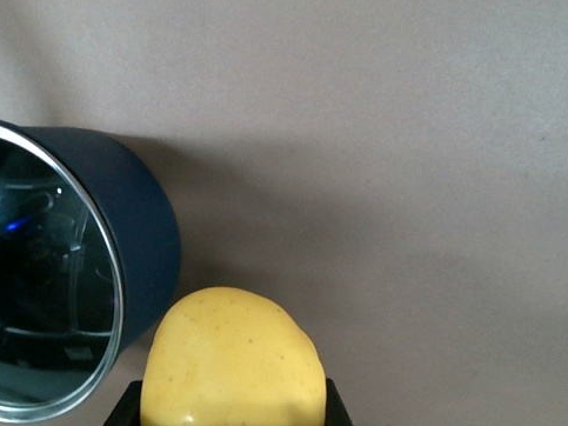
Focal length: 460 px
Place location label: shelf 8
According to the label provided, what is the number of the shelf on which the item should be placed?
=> The item should be placed on shelf 8.
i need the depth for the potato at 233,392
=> 11.3cm
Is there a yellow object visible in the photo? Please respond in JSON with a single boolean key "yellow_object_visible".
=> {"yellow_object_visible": true}
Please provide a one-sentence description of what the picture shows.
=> The picture shows a rounded yellow object, resembling a potato, at the bottom edge, beside a dark blue cylindrical container with a silver rim and a dark, glossy interior, against a plain greyish-beige surface.
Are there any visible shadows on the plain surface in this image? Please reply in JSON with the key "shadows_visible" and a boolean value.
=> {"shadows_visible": true}
